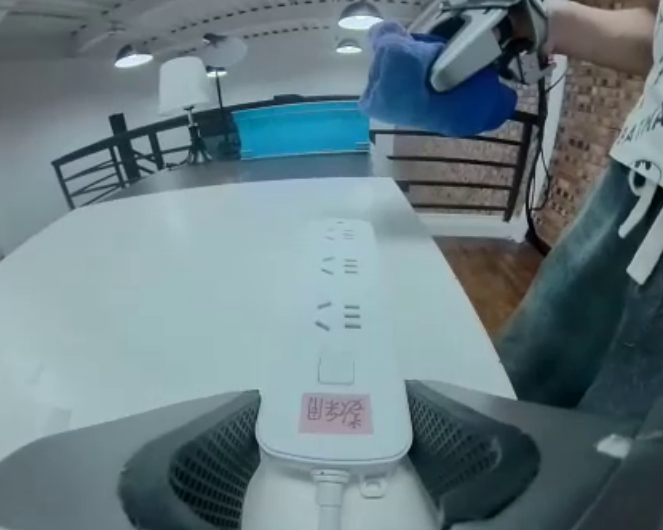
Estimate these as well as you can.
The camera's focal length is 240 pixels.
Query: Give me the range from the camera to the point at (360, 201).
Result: about 32.2 centimeters
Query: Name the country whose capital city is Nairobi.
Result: Kenya
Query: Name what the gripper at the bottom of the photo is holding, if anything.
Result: A white power strip
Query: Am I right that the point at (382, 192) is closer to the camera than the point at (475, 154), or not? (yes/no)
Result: yes
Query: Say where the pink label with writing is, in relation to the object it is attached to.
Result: The pink label is on the white power strip, at the end near the cord.
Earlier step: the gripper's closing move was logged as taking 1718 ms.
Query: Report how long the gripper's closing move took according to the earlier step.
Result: The gripper's closing move took 1718 ms.
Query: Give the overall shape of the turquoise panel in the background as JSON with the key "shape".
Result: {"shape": "rectangle"}
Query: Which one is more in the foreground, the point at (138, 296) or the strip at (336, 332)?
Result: the strip at (336, 332)
